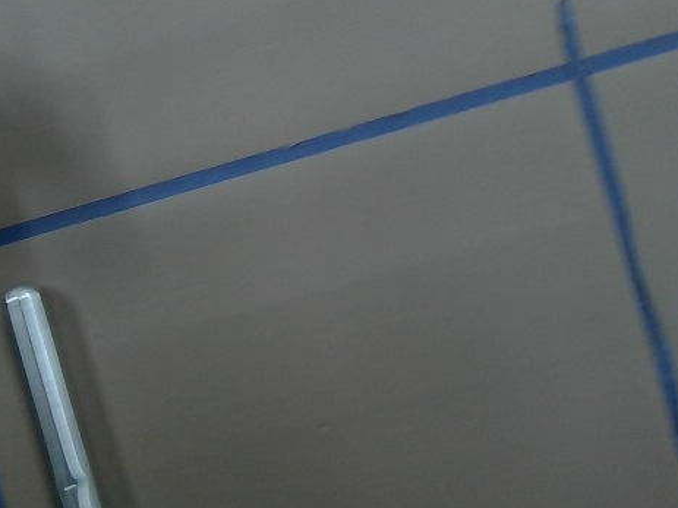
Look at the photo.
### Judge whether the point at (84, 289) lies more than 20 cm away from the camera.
yes

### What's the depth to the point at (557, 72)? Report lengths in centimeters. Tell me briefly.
That's 38.5 cm.

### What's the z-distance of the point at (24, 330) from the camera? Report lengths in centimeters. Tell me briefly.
I'd say 37.6 cm.

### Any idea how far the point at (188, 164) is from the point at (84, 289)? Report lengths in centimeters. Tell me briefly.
Best guess: 9.5 cm.

